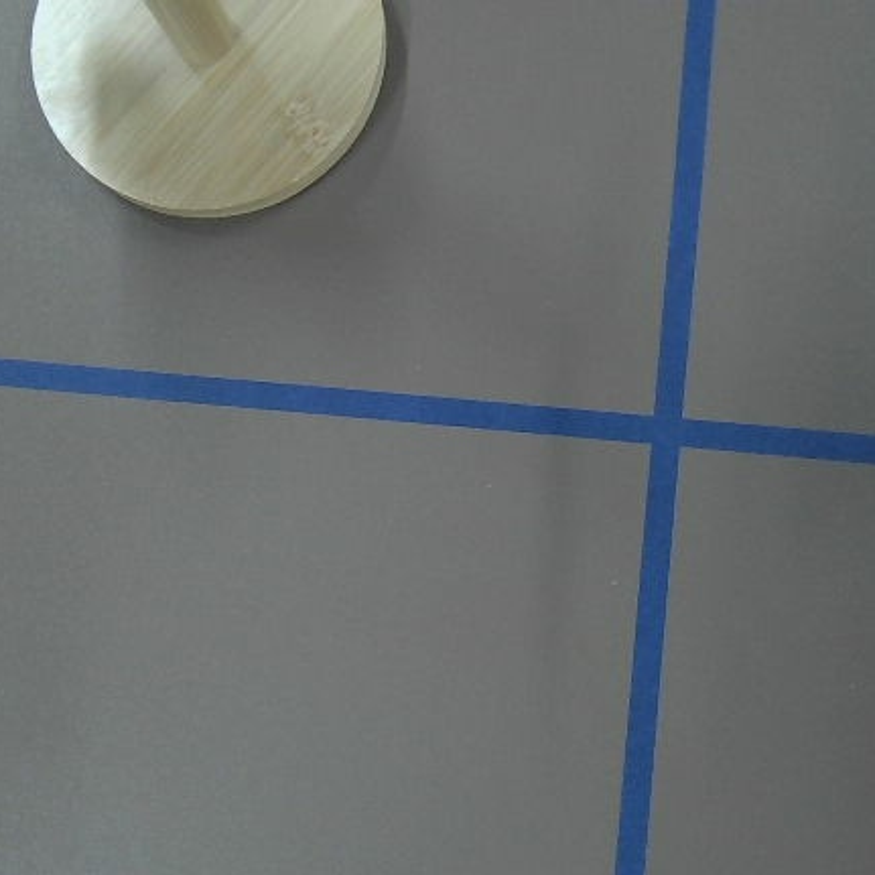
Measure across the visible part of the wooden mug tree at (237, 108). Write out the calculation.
Actual size: about 12.1 cm
Endpoints: (43, 108), (370, 108)
Size in the image = 370 - 43 = 327 px
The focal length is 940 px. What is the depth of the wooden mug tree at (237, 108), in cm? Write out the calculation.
Distance from the camera = focal length * actual size / size in the image = 940 * 12.1 / 327 = 34.8 cm
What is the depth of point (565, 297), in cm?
33.9
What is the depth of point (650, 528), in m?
0.332
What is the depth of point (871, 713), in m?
0.323
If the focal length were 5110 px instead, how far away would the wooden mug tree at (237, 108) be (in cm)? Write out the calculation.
Distance from the camera = focal length * actual size / size in the image = 5110 * 12.1 / 327 = 189.1 cm
